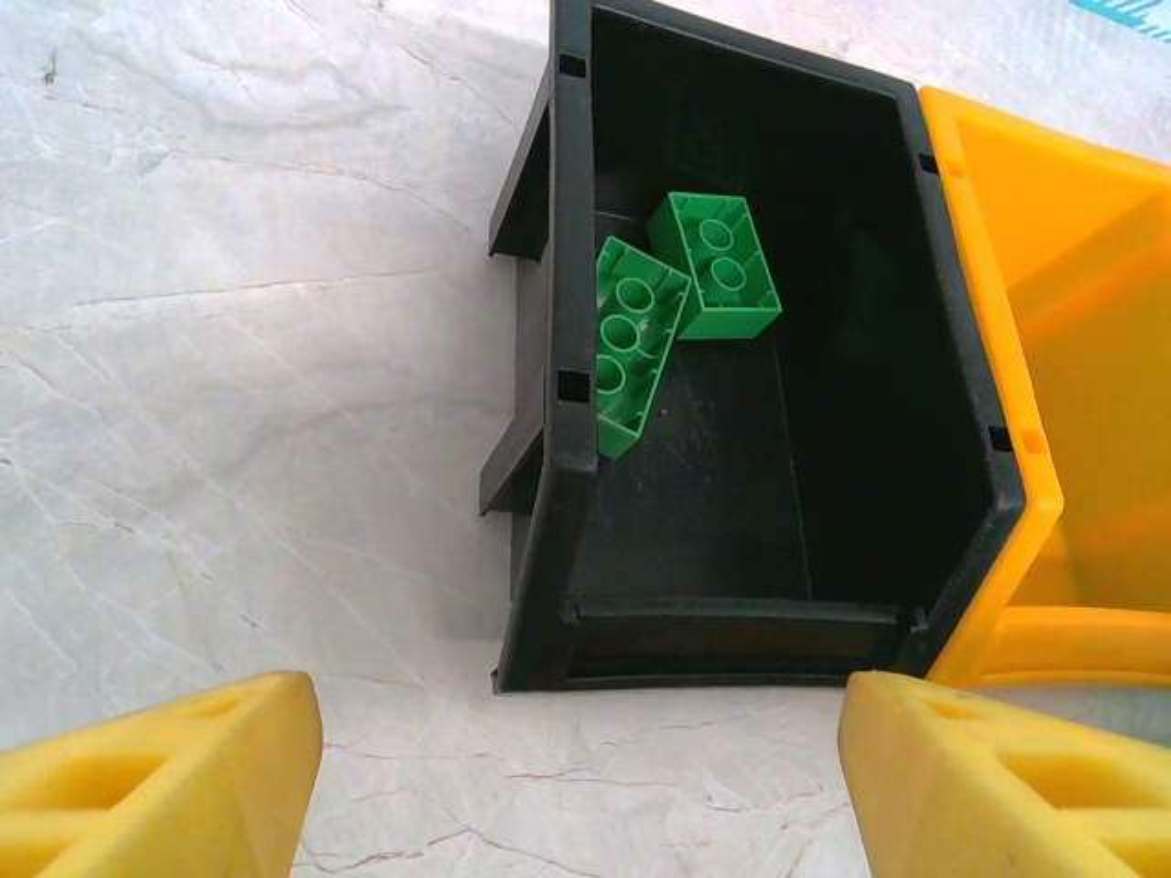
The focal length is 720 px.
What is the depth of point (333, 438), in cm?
20.5
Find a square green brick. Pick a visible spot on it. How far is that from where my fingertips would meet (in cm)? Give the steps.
Where the fingertips would meet: at (581, 713), depth ~ 9.3 cm
Square green brick: at (701, 233), depth ~ 24.3 cm
Forward = object depth - fingertip depth = 24.3 - 9.3 = 15.0 cm
Right of the fingertips ~ 4.2 cm
Down from the fingertips ~ -10.6 cm
Straight-line distance = sqrt(forward**2 + right**2 + down**2) = sqrt(15.0**2 + 4.2**2 + (-10.6)**2) = 18.8 cm
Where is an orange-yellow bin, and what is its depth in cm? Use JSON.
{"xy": [1058, 218], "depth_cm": 27.0}
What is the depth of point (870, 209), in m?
0.224
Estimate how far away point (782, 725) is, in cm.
21.6
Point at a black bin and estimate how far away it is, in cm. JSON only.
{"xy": [811, 511], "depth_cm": 23.8}
